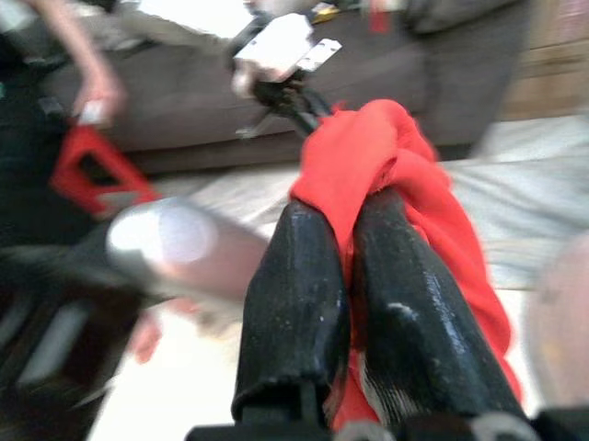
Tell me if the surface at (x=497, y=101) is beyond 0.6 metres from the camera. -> Yes.
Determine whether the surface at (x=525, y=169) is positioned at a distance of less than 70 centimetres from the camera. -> No.
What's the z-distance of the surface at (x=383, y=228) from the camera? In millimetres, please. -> It's roughly 63 millimetres from the lens.
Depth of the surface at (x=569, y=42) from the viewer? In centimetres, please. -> I'd estimate 86.0 centimetres.
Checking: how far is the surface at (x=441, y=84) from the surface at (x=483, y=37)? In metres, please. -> Looks like 0.126 metres.
